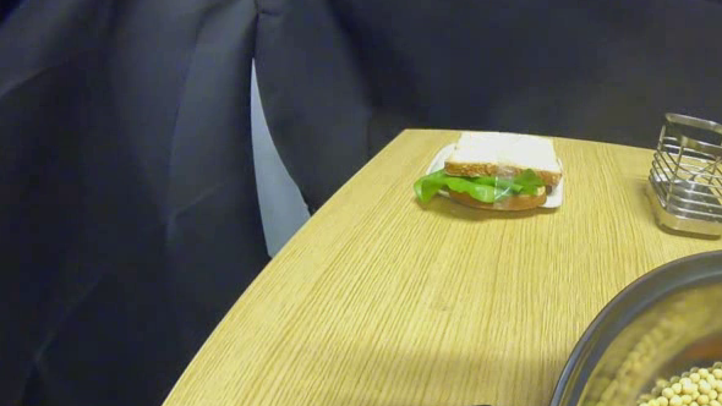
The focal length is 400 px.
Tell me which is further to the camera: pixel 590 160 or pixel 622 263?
pixel 590 160

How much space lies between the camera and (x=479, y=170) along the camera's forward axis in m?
0.310

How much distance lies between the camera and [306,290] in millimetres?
269

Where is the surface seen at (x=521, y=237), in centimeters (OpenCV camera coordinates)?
(12.3, 2.9, 27.9)

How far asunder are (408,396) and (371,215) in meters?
0.205

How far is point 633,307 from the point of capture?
11.3 cm

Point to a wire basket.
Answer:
(698, 190)

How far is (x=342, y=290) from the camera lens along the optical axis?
261 millimetres

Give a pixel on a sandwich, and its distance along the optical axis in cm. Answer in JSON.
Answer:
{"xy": [490, 180], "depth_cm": 30.6}

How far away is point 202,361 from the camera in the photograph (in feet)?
0.734

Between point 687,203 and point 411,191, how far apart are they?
25.8 cm

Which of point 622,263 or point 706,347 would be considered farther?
point 622,263

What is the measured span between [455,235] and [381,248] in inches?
2.37

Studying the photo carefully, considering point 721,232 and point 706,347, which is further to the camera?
point 721,232

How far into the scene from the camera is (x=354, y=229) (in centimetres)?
33.5

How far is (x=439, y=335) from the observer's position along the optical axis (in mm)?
205

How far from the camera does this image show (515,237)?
0.280 metres

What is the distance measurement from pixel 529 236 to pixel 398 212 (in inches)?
4.74

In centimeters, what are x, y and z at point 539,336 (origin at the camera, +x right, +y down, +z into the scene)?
(9.7, 8.4, 18.6)
